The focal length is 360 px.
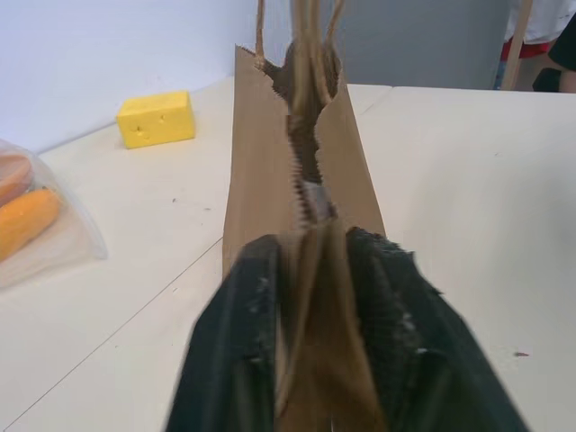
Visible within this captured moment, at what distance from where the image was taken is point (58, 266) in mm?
305

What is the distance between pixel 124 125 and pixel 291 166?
477 mm

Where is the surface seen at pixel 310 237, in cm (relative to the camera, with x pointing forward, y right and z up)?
(8.3, 0.5, -0.5)

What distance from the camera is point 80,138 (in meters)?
0.581

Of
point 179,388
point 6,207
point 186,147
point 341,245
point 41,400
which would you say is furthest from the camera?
point 186,147

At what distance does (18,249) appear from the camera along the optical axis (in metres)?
0.321

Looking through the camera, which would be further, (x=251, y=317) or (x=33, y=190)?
(x=33, y=190)

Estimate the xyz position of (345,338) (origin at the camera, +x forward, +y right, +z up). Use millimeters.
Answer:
(82, 13, -28)

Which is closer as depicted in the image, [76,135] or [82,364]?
[82,364]

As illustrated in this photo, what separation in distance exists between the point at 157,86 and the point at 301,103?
2.159 ft

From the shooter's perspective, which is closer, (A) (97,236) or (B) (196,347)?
(B) (196,347)

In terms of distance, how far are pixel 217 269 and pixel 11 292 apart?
173mm

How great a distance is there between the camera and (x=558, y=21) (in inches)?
43.95

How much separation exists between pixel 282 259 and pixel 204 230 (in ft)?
0.852

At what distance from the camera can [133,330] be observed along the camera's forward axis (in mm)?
247

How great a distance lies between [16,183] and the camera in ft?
1.108

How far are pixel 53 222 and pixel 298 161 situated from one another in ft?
1.148

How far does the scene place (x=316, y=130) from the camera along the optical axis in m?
0.099

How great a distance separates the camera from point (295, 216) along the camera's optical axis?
8.7 cm

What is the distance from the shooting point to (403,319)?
0.211 feet

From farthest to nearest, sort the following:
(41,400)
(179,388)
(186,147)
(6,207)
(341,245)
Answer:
1. (186,147)
2. (6,207)
3. (41,400)
4. (341,245)
5. (179,388)

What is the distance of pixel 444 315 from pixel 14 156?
0.477 m

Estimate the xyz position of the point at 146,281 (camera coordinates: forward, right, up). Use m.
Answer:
(0.285, -0.115, -0.053)
